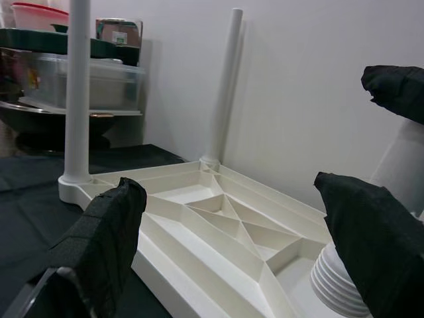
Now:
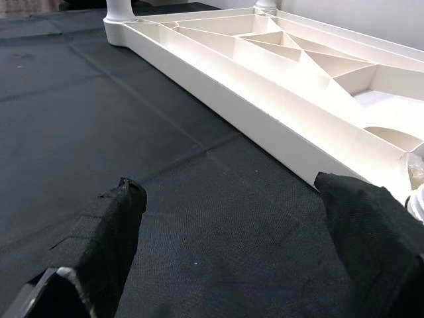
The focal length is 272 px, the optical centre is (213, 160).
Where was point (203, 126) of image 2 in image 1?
out of view
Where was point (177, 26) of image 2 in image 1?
hidden
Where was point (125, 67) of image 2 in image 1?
hidden
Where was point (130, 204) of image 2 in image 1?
on the gripper
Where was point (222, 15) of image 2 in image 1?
[171, 172]
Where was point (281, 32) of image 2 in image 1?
[223, 196]
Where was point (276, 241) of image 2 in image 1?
out of view
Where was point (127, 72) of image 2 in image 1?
hidden
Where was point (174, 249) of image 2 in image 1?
out of view
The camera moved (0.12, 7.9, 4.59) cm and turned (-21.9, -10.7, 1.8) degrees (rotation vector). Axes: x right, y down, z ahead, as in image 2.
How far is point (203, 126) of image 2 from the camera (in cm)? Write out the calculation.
In image 1: out of view, so can't triangulate
Estimated depth ≈ 25.3 cm
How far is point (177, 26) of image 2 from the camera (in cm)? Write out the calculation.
In image 1: hidden, so can't triangulate
Estimated depth ≈ 41.4 cm
